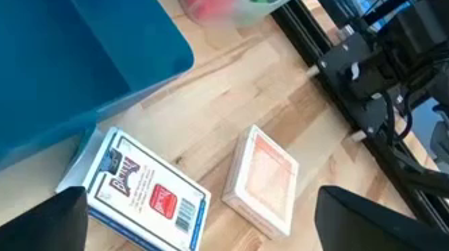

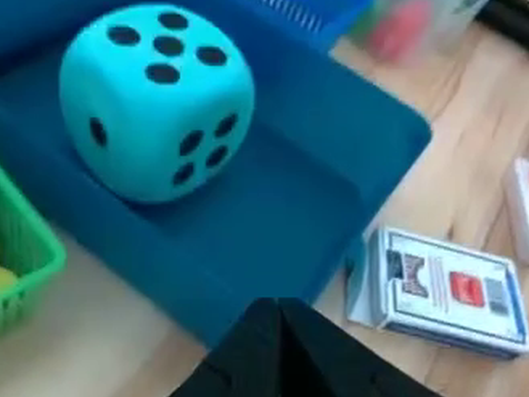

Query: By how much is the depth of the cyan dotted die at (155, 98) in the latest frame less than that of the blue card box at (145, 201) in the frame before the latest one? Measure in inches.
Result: 2.3
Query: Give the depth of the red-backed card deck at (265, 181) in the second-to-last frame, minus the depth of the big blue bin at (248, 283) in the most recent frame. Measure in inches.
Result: 4.0
